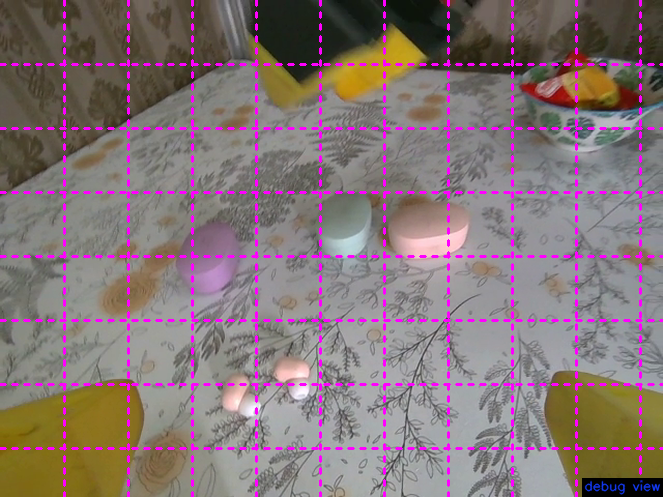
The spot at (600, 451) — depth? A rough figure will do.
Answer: 7 cm
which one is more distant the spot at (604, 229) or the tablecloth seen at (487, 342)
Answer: the spot at (604, 229)
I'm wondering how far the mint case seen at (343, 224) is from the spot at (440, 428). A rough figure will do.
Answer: 16 cm
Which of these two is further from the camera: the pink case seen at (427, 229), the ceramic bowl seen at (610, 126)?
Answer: the ceramic bowl
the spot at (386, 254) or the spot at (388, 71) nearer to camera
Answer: the spot at (388, 71)
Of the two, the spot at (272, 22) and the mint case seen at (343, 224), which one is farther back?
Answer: the mint case seen at (343, 224)
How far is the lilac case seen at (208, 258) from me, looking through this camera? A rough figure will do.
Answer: 29 cm
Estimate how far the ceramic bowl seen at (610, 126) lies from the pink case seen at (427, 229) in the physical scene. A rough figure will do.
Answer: 19 cm
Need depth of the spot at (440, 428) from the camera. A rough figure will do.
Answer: 21 cm
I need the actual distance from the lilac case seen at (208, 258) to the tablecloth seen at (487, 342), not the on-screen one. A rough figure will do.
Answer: 20 cm
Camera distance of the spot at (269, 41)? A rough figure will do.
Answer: 18 cm
